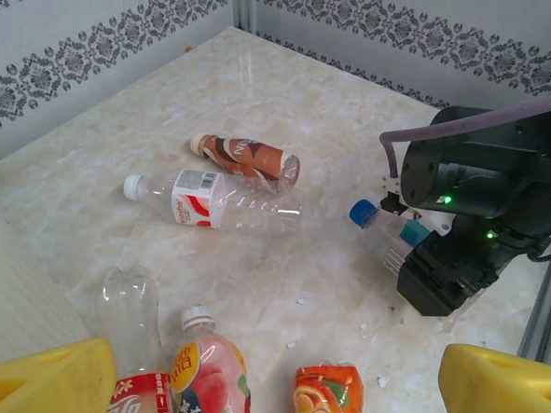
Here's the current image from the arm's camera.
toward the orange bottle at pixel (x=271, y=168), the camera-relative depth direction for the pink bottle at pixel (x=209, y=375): farther
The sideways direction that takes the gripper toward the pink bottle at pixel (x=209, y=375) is left.
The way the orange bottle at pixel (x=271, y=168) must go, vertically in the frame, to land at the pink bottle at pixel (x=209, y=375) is down.
